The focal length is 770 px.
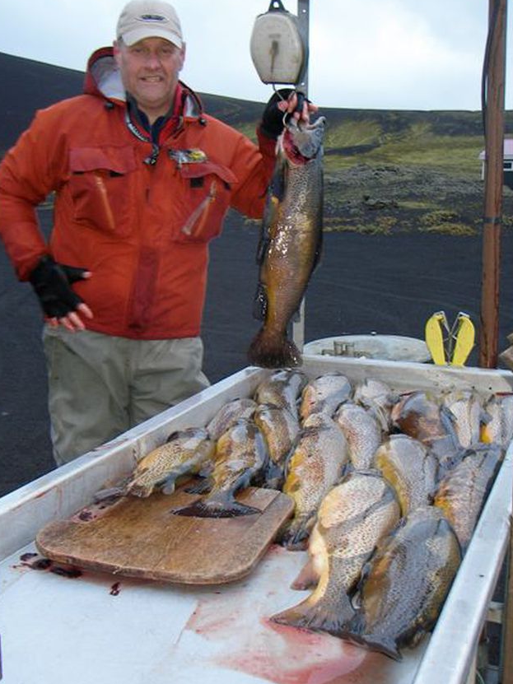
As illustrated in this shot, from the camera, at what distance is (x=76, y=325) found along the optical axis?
3.53m

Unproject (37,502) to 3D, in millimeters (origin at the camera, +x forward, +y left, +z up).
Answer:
(2580, 732, -537)

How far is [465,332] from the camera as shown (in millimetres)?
4636

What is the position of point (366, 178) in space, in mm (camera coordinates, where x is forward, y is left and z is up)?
(26320, -3774, 5604)

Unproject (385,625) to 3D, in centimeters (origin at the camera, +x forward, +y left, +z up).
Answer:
(205, -34, -76)

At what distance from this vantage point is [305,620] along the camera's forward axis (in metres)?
2.13

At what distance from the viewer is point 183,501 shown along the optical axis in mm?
2785

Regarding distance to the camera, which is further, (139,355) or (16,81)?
(16,81)

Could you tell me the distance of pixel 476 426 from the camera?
360 centimetres

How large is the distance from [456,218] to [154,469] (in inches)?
726

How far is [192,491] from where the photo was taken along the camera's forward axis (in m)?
2.87

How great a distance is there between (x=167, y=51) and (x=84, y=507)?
2.30m

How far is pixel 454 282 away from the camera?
13.7 meters

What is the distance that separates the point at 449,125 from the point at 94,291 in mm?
37745

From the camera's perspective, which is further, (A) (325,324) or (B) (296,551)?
(A) (325,324)

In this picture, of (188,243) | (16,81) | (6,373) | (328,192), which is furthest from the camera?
(16,81)

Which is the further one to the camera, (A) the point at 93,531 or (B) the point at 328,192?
(B) the point at 328,192

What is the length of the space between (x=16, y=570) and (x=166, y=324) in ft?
6.25

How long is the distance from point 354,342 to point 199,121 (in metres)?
1.77

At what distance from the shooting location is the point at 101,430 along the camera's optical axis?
13.8ft

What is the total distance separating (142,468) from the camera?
115 inches

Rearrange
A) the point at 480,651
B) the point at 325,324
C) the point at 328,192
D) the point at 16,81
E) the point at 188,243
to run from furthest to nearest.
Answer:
the point at 16,81 > the point at 328,192 > the point at 325,324 > the point at 188,243 > the point at 480,651

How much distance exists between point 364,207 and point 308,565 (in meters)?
20.7
